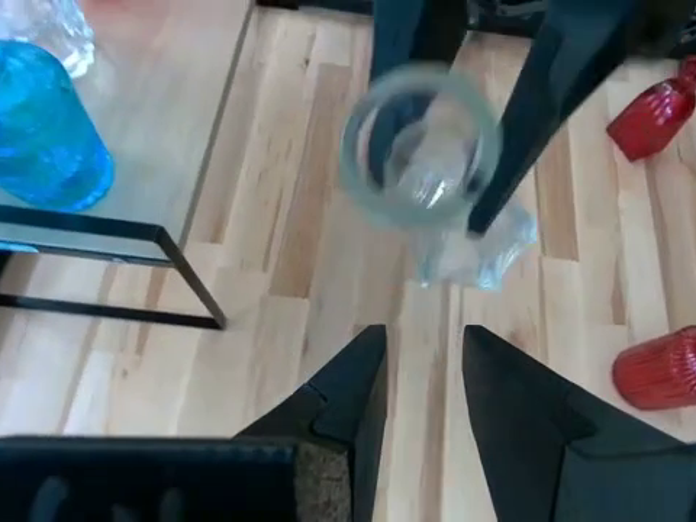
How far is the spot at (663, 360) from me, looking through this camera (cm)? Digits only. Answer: 34.7
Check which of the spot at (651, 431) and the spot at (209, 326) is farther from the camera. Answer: spot at (209, 326)
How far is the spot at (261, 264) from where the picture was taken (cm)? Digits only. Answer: 45.5
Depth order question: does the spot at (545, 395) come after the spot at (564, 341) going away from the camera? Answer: No.
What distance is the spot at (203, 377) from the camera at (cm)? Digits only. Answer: 41.3
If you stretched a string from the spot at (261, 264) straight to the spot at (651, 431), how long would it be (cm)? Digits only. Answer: 41.4
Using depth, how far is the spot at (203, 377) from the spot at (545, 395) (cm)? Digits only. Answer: 38.4
